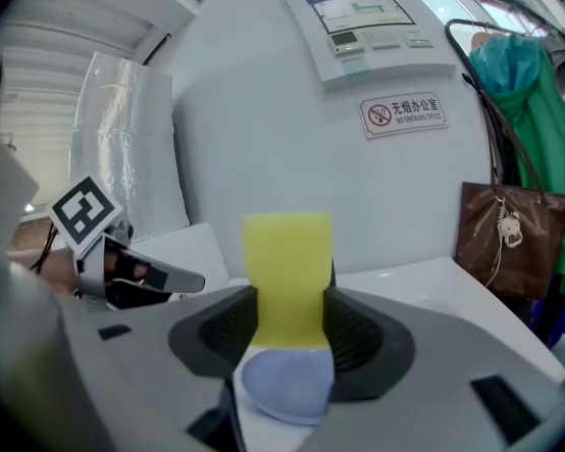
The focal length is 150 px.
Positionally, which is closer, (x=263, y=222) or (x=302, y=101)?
(x=263, y=222)

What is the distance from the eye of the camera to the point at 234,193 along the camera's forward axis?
512 millimetres

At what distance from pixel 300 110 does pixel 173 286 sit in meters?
0.495

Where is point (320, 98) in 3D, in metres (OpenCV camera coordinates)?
(0.108, -0.366, 0.350)

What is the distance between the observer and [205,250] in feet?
1.636

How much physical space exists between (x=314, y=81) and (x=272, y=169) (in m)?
0.307

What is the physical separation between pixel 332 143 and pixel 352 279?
37.6cm

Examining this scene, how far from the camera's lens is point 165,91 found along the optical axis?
0.403m

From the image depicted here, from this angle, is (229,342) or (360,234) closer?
(229,342)

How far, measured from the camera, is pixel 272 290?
0.107 metres

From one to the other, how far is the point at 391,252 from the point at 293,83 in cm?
58.7

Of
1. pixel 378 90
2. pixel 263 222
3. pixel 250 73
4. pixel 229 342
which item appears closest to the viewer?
pixel 229 342

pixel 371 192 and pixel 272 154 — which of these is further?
pixel 272 154

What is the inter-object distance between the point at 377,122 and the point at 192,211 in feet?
2.418

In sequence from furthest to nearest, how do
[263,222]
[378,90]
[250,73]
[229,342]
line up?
[250,73] → [378,90] → [263,222] → [229,342]

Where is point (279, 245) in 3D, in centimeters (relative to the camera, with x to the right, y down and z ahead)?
(-0.2, 1.4, 10.8)

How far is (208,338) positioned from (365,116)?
0.504m

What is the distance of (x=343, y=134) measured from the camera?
0.358 m

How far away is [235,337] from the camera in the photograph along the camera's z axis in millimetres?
80

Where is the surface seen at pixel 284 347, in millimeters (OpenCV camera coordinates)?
(0, 95, 106)

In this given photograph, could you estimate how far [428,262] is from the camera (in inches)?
12.50

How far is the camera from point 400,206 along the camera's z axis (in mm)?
344

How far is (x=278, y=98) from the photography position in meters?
0.388
